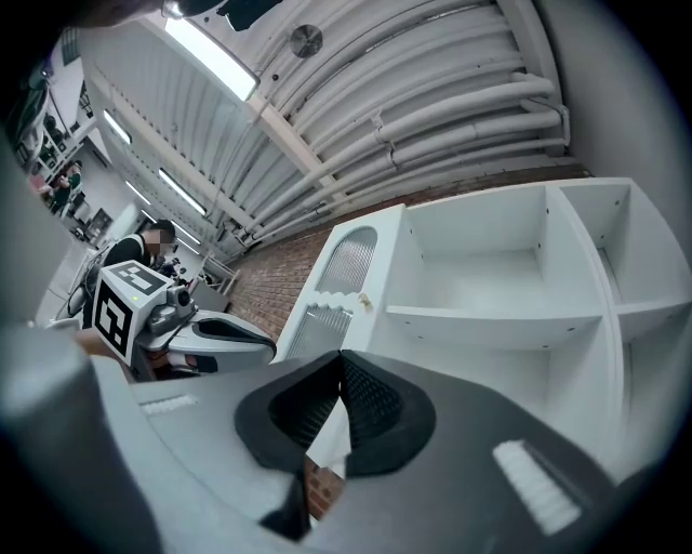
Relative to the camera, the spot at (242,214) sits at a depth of 8.9 feet.
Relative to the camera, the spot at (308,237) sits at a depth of 5.5 feet.
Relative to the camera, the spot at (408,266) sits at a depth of 1.4 feet.
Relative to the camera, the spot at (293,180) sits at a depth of 5.8 feet.
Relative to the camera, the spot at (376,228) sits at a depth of 1.5 feet.
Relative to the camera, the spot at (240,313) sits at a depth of 5.7 feet.
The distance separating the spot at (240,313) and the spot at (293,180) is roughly 5.6 feet.
